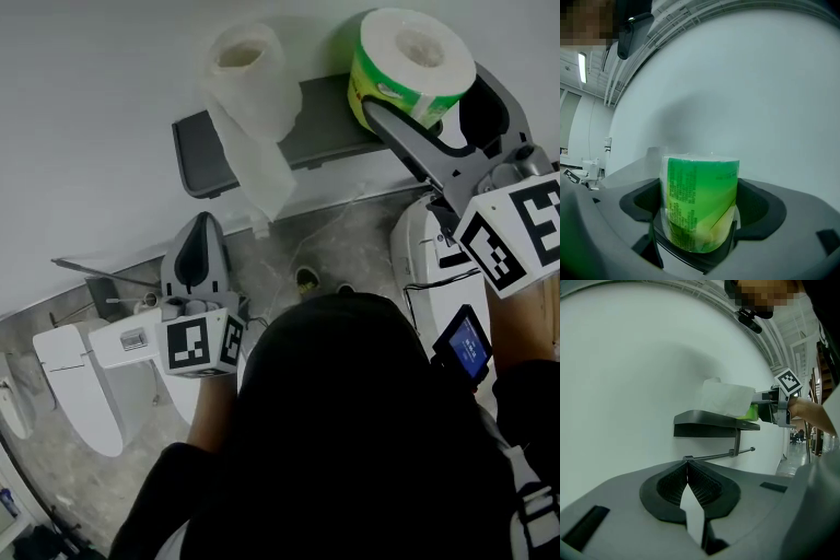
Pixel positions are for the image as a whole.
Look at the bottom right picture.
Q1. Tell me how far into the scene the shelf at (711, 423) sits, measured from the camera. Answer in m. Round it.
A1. The camera is 0.13 metres from the shelf at (711, 423).

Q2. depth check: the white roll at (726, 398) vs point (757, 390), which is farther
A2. It's point (757, 390).

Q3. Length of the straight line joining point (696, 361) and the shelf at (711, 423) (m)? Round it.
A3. About 0.24 metres, straight-line.

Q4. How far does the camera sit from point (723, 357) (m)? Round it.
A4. Its depth is about 0.34 metres.

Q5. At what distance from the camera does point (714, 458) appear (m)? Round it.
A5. Point (714, 458) sits about 0.16 metres away.

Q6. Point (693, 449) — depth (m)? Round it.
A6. Its depth is about 0.22 metres.

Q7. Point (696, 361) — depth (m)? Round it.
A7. It's roughly 0.25 metres from the lens.

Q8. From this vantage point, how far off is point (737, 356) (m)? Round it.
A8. Depth: 0.44 metres.

